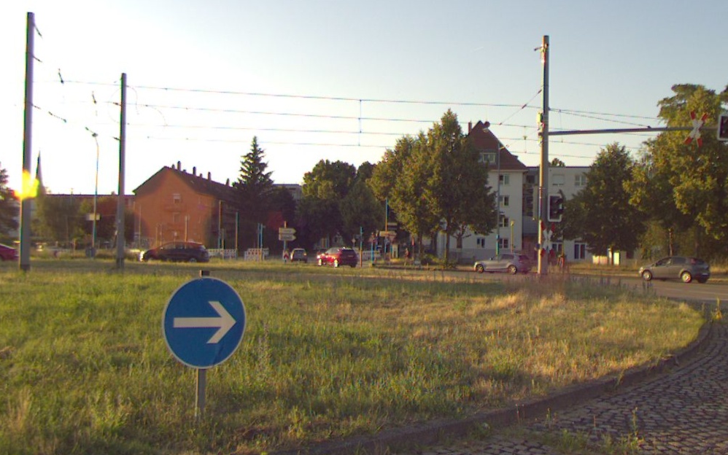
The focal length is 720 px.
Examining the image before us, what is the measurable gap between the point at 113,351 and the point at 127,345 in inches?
20.8

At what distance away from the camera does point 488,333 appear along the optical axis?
9410mm

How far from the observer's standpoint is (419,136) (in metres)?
58.1

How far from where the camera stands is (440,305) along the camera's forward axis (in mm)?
13500

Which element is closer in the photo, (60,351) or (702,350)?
(60,351)

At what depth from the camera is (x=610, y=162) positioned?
58.9 m

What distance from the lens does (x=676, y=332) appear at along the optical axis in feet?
33.0

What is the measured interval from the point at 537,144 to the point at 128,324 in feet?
64.7

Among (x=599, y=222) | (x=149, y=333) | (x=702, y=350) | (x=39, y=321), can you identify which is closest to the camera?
(x=149, y=333)

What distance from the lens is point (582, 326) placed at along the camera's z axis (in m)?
10.8

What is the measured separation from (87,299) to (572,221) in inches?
1808

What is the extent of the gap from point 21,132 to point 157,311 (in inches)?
894

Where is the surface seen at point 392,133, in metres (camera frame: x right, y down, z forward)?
(2.84, -8.76, 69.95)

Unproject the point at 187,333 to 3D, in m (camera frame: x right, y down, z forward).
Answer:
(-1.17, 0.68, 4.81)

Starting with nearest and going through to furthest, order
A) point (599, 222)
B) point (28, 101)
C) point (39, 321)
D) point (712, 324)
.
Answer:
point (39, 321)
point (712, 324)
point (28, 101)
point (599, 222)

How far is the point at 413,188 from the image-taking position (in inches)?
2261

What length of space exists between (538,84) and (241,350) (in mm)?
21102

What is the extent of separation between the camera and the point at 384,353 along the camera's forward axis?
23.9 feet

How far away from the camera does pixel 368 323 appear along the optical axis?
29.9 ft

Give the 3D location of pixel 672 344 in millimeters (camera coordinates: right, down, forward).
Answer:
(3893, 1412, 8952)

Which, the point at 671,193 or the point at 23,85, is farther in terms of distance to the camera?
the point at 671,193

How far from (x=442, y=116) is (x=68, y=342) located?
53.3 metres

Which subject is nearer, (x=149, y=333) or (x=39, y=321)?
(x=149, y=333)
